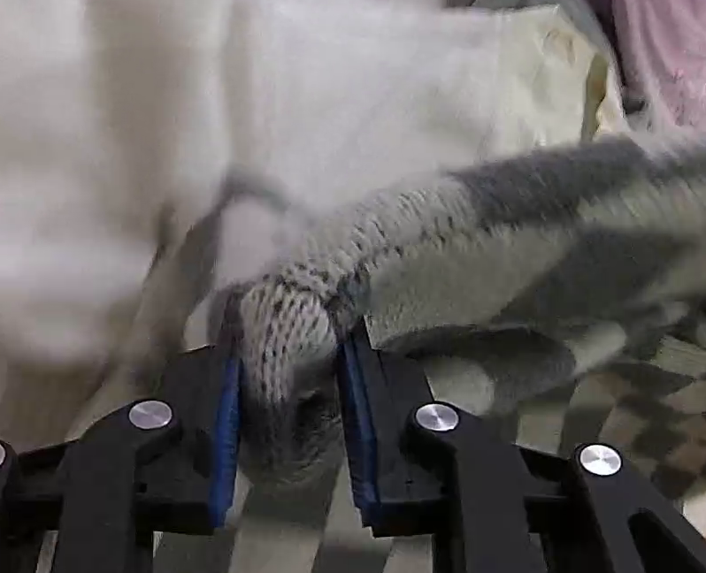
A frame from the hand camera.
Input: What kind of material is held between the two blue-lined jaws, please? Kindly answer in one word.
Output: Fabric
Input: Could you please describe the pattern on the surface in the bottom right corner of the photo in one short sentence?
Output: It has a pattern of dark and light checks.
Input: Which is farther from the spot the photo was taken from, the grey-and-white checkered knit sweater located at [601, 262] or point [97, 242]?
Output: point [97, 242]
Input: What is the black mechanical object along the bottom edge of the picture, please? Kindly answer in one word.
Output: Gripper
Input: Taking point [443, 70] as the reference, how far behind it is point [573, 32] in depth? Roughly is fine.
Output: 3 inches
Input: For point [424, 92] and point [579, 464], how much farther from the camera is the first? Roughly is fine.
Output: 9 inches
